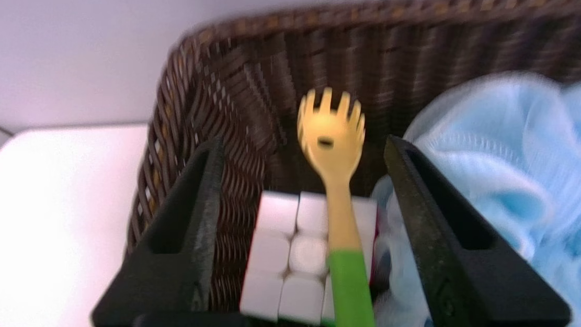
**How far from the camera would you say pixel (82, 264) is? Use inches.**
9.5 inches

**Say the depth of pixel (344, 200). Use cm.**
16.1 centimeters

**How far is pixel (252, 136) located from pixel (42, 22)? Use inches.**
5.4 inches

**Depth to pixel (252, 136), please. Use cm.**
21.6 centimeters

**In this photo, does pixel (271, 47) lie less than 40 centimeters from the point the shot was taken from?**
yes

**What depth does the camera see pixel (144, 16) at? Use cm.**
17.9 centimeters

